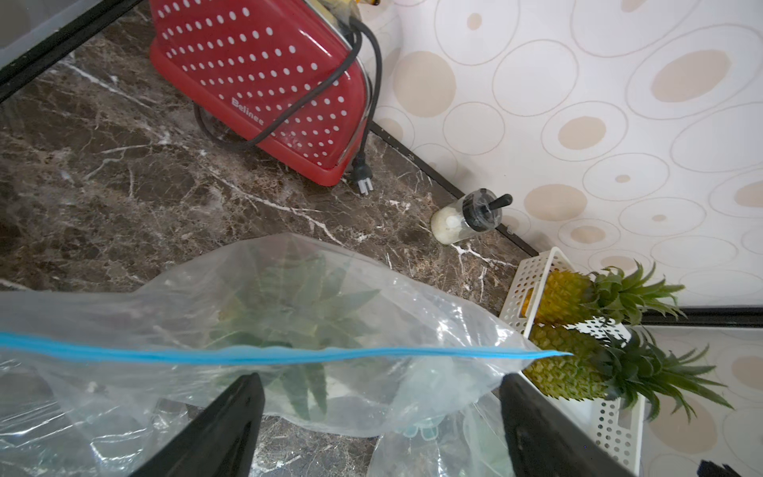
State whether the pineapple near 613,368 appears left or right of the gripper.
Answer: right
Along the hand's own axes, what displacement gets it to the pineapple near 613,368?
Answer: right 32.8 cm, down 23.1 cm, forward 19.1 cm
